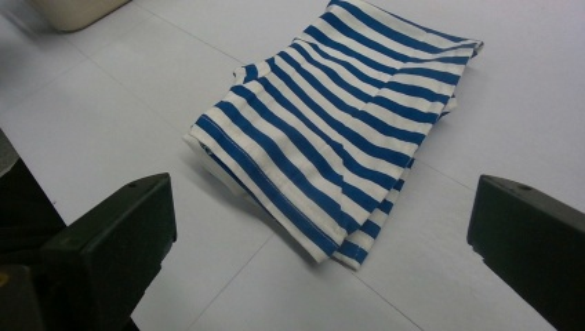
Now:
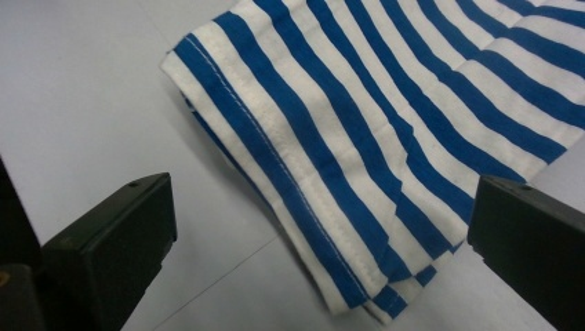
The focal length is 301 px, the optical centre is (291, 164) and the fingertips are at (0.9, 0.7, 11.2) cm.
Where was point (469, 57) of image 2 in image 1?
[367, 101]
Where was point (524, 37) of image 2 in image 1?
[394, 85]
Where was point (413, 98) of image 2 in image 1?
[339, 129]
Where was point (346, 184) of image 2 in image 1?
[309, 183]
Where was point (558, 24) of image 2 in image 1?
[409, 75]
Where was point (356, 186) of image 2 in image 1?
[315, 183]
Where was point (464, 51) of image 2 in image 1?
[363, 99]
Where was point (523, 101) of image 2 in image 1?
[400, 117]
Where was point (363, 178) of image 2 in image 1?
[318, 178]
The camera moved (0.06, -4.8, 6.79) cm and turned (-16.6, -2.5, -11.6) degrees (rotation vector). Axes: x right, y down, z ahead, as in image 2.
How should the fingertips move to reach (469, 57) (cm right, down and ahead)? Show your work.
Match in image 1: (367, 101)
Lens distortion: small
Corrected for the turn = (367, 101) rotated by (16.6, 2.5, 11.6) degrees = (412, 21)
Disparity in x = 412 - 469 = -57 px
Pixels from centre = 412 - 291 = 121 px
Depth = (focal length * move right - pixels from centre * move ahead) / disparity = (301 * 0.06 - 121 * 6.79) / (-57) = (18.06 - 821.59) / (-57) = -803.53 / (-57) = 14.1 cm
Right of the camera = (x - centre x) * depth / focal length = (469 - 291) * 14.1 / 301 = 8.3 cm
Down from the camera = (y - centre y) * depth / focal length = (57 - 164) * 14.1 / 301 = -5.0 cm
From the fingertips = (right, down, depth) - fingertips = (8.3, -5.0, 14.1) - (0.9, 0.7, 11.2) = (7.4, -5.7, 2.9) cm
Between the fingers? no
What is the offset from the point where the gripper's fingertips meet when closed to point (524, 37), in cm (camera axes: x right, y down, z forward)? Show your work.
Match in image 1: (394, 85)
Lens distortion: small
Corrected for the turn = (394, 85) rotated by (16.6, 2.5, 11.6) degrees = (448, 8)
Disparity in x = 448 - 524 = -76 px
Pixels from centre = 448 - 291 = 157 px
Depth = (focal length * move right - pixels from centre * move ahead) / disparity = (301 * 0.06 - 157 * 6.79) / (-76) = (18.06 - 1066.03) / (-76) = -1047.97 / (-76) = 13.8 cm
Right of the camera = (x - centre x) * depth / focal length = (524 - 291) * 13.8 / 301 = 10.7 cm
Down from the camera = (y - centre y) * depth / focal length = (37 - 164) * 13.8 / 301 = -5.8 cm
From the fingertips = (right, down, depth) - fingertips = (10.7, -5.8, 13.8) - (0.9, 0.7, 11.2) = (9.8, -6.5, 2.6) cm
Between the fingers? no
